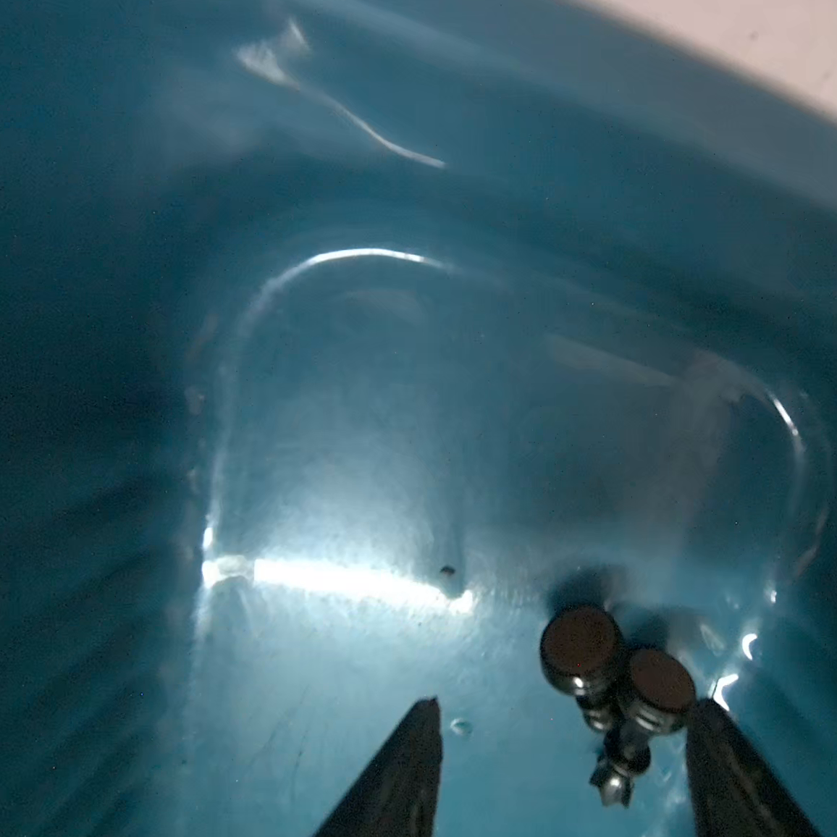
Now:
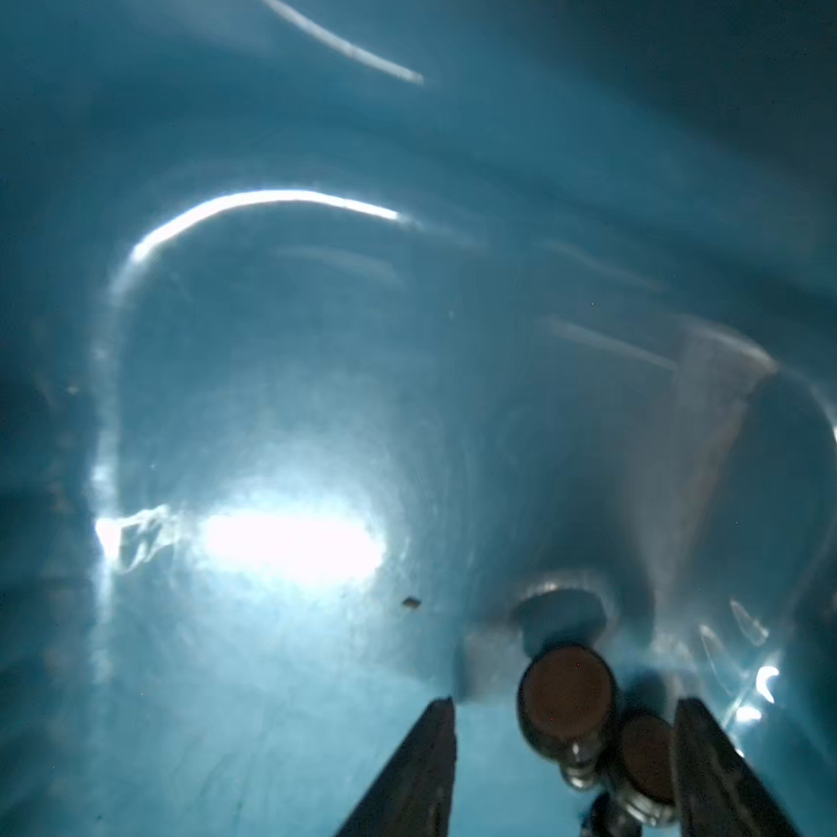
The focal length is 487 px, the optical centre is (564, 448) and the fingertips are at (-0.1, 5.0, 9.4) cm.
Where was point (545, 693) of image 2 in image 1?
[561, 637]
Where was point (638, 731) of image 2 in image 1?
[643, 659]
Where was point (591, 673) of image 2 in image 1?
[600, 627]
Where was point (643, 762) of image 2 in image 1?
[649, 683]
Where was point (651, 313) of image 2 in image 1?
[635, 332]
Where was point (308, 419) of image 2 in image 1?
[372, 417]
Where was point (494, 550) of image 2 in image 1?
[516, 525]
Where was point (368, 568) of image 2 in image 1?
[413, 542]
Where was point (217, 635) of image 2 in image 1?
[293, 598]
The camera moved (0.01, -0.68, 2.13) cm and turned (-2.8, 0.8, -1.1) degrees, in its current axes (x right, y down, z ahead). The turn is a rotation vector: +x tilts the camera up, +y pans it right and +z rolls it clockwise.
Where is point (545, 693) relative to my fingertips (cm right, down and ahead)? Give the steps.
Match in image 1: (561, 637)
Lens distortion: small
Without the rotation = (561, 637) rotated by (2.8, -0.8, 1.1) degrees = (551, 610)
Parallax in y = 610 - 693 = -83 px
Pixels from centre = 610 - 448 = 162 px
Depth = (focal length * move down - pixels from centre * move ahead) / parallax = (487 * (-0.68) - 162 * 2.13) / (-83) = (-331.16 - 345.06) / (-83) = -676.22 / (-83) = 8.1 cm
Right of the camera ~ -0.3 cm
Down from the camera ~ 3.8 cm
Offset = (right, down, depth) - fingertips = (-0.3, 3.8, 8.1) - (-0.1, 5.0, 9.4) = (-0.2, -1.2, -1.3) cm
Is that point where the fingertips would close? maybe
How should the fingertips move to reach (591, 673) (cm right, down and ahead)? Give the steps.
Match in image 1: (600, 627)
Lens distortion: small
Without the rotation = (600, 627) rotated by (2.8, -0.8, 1.1) degrees = (589, 601)
Parallax in y = 601 - 673 = -72 px
Pixels from centre = 601 - 448 = 153 px
Depth = (focal length * move down - pixels from centre * move ahead) / parallax = (487 * (-0.68) - 153 * 2.13) / (-72) = (-331.16 - 325.89) / (-72) = -657.05 / (-72) = 9.1 cm
Right of the camera ~ 0.5 cm
Down from the camera ~ 3.9 cm
Offset = (right, down, depth) - fingertips = (0.5, 3.9, 9.1) - (-0.1, 5.0, 9.4) = (0.6, -1.1, -0.3) cm
Is that point where the fingertips would close? maybe
